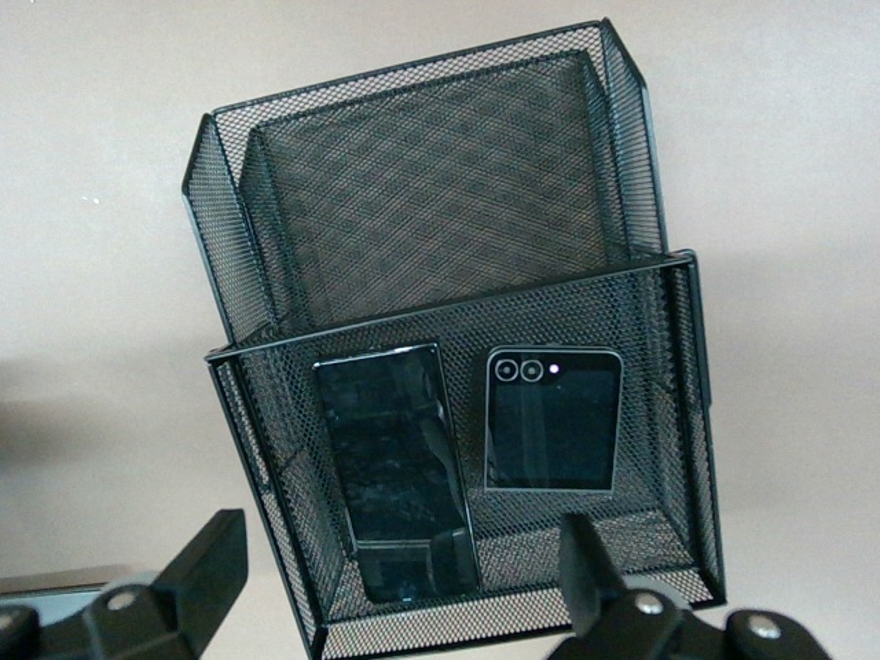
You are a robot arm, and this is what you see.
Input: Along the approach vector, what's the offset from the TCP to the phone at 552,398?
Output: 11.7 cm
Input: Do I correct left or right to get aligned with the phone at 552,398?
Output: Right
Input: you need to point at the phone at 552,398 - up or down in your camera picture?
Output: Up
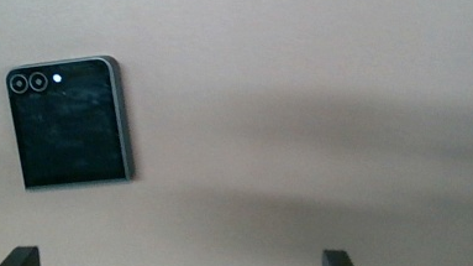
Input: Along the approach vector, what's the offset from the TCP to the phone at 67,103?
Output: 15.4 cm
Input: Do I correct left or right to get aligned with the phone at 67,103?
Output: Left
Input: you need to point at the phone at 67,103 - up or down in your camera picture?
Output: Up
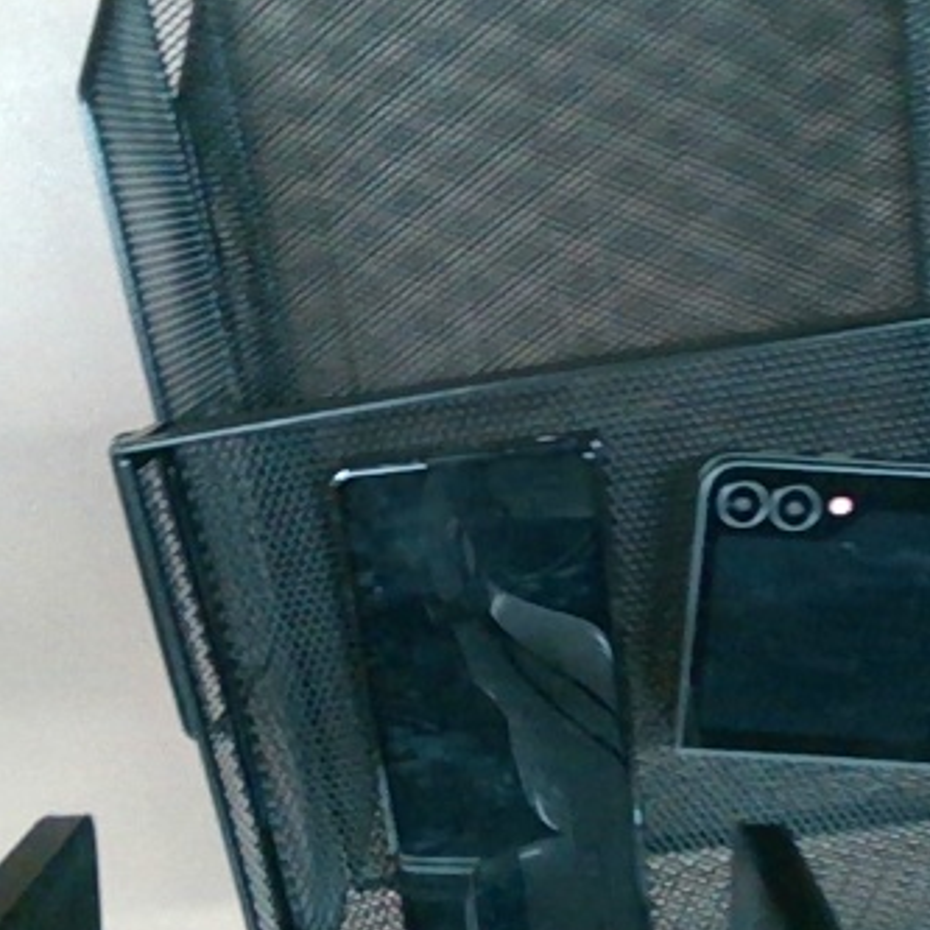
Input: Along the approach vector, what's the offset from the TCP to the phone at 828,604?
Output: 11.2 cm
Input: Do I correct left or right to get aligned with the phone at 828,604?
Output: Right
